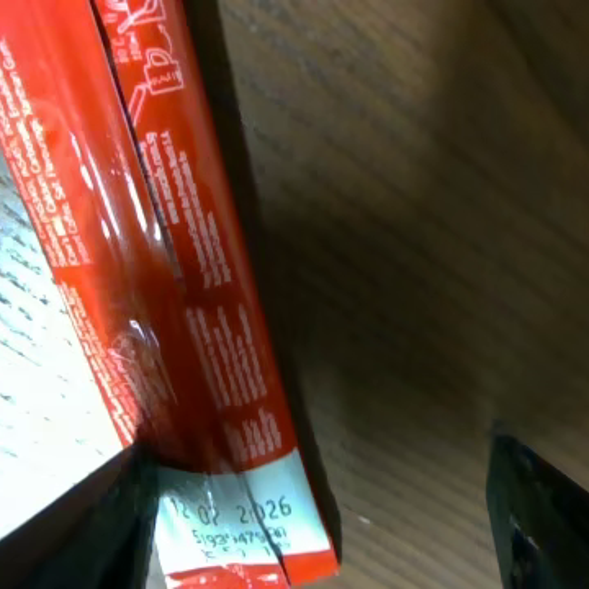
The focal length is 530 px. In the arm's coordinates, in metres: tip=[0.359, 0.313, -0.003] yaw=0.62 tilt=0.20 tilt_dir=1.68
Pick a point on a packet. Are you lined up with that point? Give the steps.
Packet: pixel (82, 66)
Going straight down, the gripper lands at: (311, 487)
Gap right in the image ≈ -0.031 m
Gap up in the image ≈ 0.069 m
Image right, in the arm's axes = (cos(yaw), sin(yaw)) = (cos(0.62), sin(0.62)) = (0.814, 0.581)
Image up, in the arm's axes = (-sin(yaw), cos(yaw)) = (-0.581, 0.814)
Move = gap right · image right + gap up · image up = -0.031 · (0.814, 0.581) + 0.069 · (-0.581, 0.814) = (-0.065, 0.038) m
Goal = tip + move = (0.359, 0.313) + (-0.065, 0.038) = (0.294, 0.351) m
Distance to move = √((-0.065)² + 0.038²) = 0.075 m
Lined up (within 0.02 m)? 0.075 ≥ 0.02, so no
